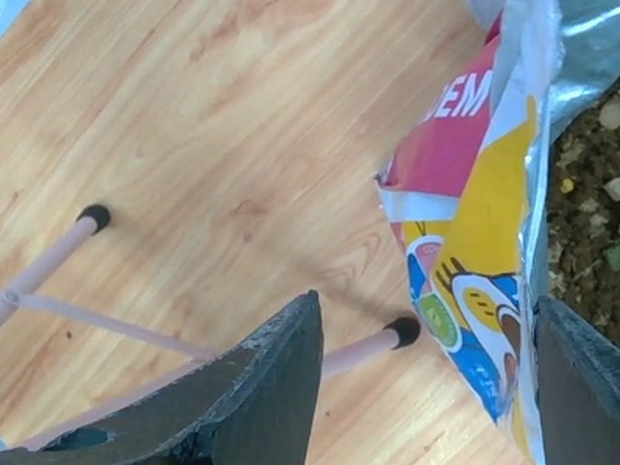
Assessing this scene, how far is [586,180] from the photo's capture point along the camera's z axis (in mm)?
311

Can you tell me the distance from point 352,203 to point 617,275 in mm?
212

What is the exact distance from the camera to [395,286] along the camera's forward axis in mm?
474

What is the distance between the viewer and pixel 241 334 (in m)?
0.519

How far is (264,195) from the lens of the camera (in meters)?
0.505

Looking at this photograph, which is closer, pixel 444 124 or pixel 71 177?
pixel 444 124

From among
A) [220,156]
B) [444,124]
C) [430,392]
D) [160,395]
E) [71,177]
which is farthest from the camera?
[71,177]

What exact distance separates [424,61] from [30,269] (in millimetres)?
279

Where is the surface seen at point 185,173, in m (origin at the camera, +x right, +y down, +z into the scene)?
(-0.090, -0.044, 0.526)

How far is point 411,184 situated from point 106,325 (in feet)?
0.695

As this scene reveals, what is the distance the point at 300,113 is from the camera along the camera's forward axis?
0.491 metres

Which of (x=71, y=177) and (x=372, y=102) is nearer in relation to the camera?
(x=372, y=102)

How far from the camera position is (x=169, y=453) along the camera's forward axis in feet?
0.229

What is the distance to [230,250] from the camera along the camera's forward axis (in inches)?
20.36

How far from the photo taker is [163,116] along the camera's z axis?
530mm

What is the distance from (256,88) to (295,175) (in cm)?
7.0

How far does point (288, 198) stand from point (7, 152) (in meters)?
0.238

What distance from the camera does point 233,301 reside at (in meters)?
0.519

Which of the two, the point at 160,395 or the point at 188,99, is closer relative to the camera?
the point at 160,395

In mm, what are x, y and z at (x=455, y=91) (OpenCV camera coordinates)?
(73, -71, 334)

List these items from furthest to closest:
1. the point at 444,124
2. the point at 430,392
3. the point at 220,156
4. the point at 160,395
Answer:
the point at 220,156
the point at 430,392
the point at 444,124
the point at 160,395

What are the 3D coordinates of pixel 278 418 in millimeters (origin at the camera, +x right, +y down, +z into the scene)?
(-4, 29, 108)

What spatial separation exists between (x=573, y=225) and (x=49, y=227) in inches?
16.40
